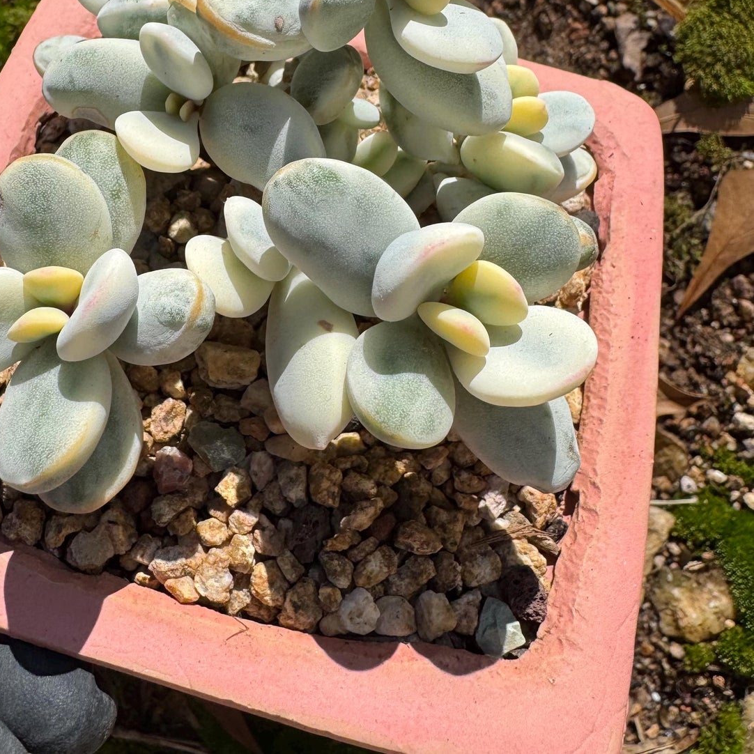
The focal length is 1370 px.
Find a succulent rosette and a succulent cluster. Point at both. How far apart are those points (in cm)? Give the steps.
Succulent rosette: at (68, 321), depth ≈ 20.2 cm
Succulent cluster: at (302, 166), depth ≈ 20.1 cm
Gap across the image ≈ 4.1 cm
Depth gap = 20.2 − 20.1 = 0.1 cm
Straight-line distance = √(gap across the image² + depth gap²) = √(4.1² + 0.1²) = 4.1 cm
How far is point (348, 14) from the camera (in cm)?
19.9
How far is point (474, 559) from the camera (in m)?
0.243
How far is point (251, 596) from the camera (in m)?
0.239
